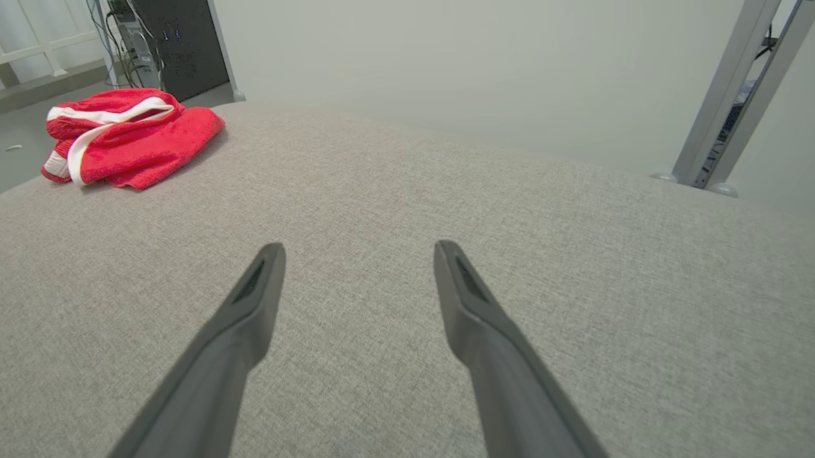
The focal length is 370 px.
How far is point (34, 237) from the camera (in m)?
0.297
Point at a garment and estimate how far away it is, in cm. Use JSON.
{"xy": [130, 135], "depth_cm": 36.0}
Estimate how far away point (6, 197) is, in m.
0.375
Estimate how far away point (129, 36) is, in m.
1.481
